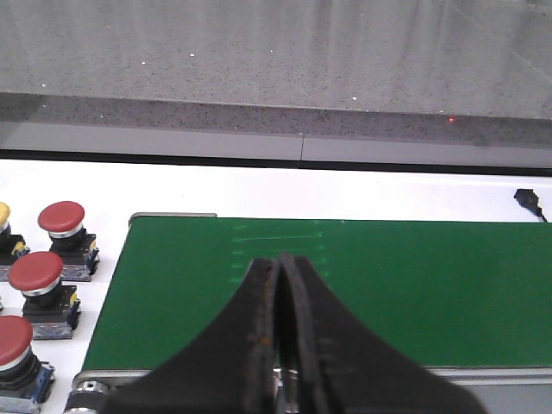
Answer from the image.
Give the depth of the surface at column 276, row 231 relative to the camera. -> 38.9 cm
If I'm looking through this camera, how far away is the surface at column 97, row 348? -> 28.8 cm
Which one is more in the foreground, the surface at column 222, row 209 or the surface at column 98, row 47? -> The surface at column 222, row 209
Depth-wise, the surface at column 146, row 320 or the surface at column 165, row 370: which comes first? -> The surface at column 165, row 370
